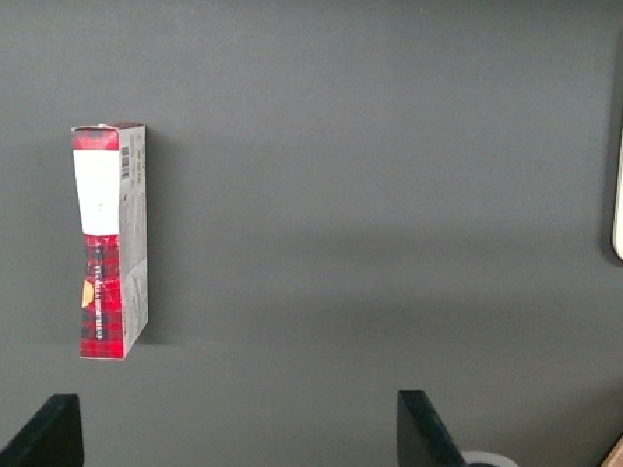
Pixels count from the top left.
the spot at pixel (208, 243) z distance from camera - 540 millimetres
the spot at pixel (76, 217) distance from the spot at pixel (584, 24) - 524 millimetres
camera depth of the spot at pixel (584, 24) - 526 millimetres
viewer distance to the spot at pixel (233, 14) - 497 millimetres
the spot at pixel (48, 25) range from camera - 484 millimetres
